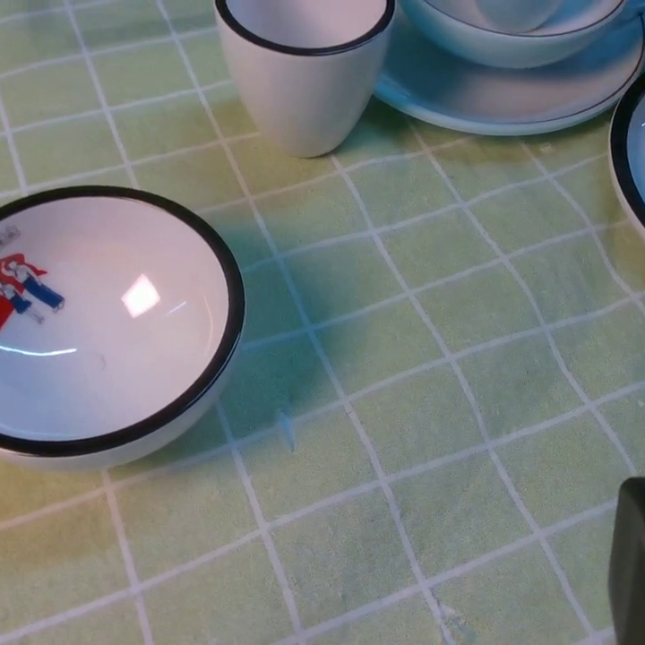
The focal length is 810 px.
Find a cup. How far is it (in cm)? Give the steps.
Location: (292, 83)
Edge pixels: (233, 78), (376, 78)
Span in pixels = 376 - 233 = 143 px
Physical span: about 6.2 cm
Distance = focal length * physical span / span in pixels = 810 * 6.2 / 143 = 35.1 cm
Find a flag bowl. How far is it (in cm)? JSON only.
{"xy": [73, 330], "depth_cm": 32.1}
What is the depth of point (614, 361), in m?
0.343
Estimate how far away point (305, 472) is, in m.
0.306
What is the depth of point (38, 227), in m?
0.308
